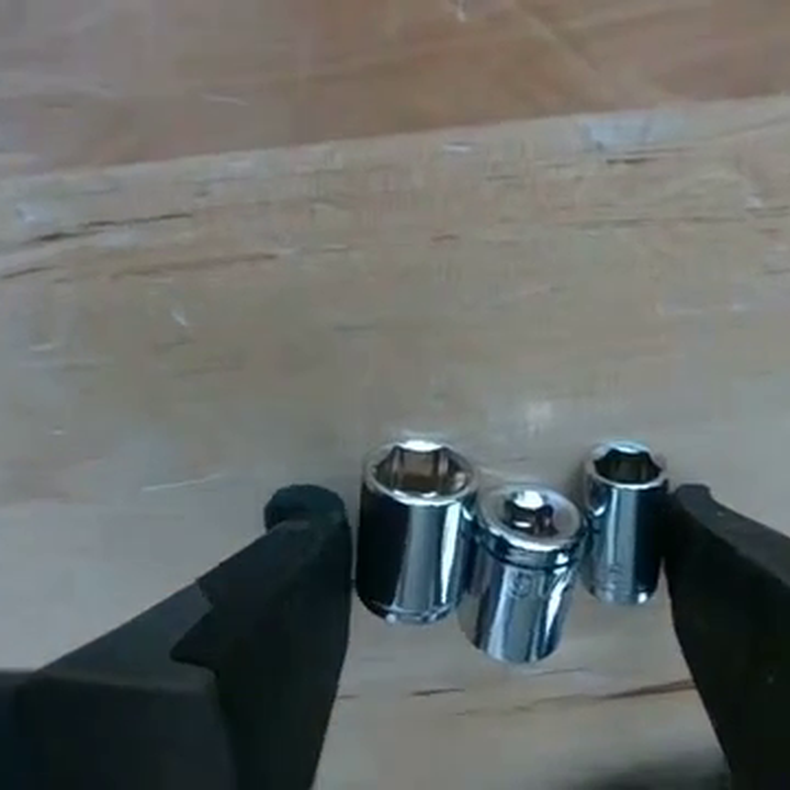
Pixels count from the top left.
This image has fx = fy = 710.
(1) Need the left-right offset of the silver socket at (x=418, y=475) wrt the fingertips. Tell me briefly.
Solution: About 1.4 centimeters to the left, I think.
(2) My hand camera: how far up or down to the silver socket at (x=418, y=475) from my aim? Tell me briefly.
Solution: 1.2 centimeters up in the tool frame.
